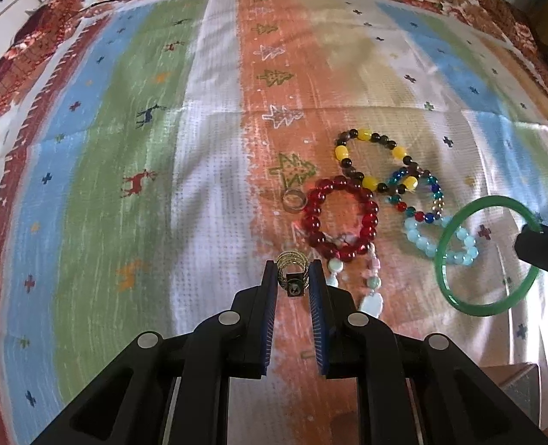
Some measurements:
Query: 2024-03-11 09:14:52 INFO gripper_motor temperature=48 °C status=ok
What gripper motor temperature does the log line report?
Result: 48 °C
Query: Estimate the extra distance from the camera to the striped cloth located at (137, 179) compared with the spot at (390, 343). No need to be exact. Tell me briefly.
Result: About 15 centimeters further away.
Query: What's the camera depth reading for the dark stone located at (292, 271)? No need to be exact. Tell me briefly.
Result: Approximately 13 centimeters.
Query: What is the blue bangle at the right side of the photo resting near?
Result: The bangle is green, not blue; it's near light blue beads.
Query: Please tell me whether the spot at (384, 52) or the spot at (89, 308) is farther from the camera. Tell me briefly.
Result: The spot at (384, 52).
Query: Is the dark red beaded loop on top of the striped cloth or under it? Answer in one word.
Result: On
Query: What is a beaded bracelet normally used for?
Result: It is worn around the wrist as jewellery.
